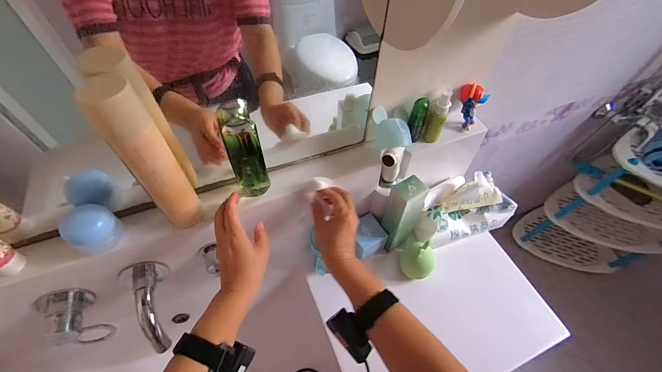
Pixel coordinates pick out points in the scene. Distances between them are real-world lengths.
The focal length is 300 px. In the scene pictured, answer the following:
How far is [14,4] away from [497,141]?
75.13 inches

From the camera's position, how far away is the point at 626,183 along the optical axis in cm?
121.0

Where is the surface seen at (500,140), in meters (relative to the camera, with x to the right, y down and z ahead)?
(0.471, -0.126, 0.834)

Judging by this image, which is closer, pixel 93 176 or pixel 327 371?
pixel 93 176

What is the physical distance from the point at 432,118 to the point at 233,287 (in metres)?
0.426

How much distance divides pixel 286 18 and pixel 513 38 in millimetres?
1584

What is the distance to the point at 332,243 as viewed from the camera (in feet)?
1.474

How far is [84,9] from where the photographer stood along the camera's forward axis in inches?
22.41

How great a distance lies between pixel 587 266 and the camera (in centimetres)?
153.2

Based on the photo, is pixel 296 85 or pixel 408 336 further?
pixel 296 85

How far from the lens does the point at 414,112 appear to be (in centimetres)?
53.0

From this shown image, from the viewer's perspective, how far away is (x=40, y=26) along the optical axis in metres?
1.342

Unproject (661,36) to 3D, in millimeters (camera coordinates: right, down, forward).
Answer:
(884, -401, 803)

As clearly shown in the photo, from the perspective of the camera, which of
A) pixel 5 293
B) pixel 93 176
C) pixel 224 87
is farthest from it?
pixel 224 87

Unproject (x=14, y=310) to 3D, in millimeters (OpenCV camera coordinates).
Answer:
(-566, 223, 537)

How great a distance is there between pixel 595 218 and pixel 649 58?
2.500ft

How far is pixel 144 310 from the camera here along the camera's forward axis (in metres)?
0.453

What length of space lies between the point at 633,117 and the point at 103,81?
1.401 metres

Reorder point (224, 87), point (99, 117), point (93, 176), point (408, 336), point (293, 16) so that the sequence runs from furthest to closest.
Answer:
point (293, 16) → point (224, 87) → point (93, 176) → point (408, 336) → point (99, 117)

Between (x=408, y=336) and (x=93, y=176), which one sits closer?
(x=408, y=336)

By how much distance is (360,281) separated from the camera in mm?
420

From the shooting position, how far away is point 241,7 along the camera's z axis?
719 mm

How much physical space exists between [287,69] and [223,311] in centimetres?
185.7
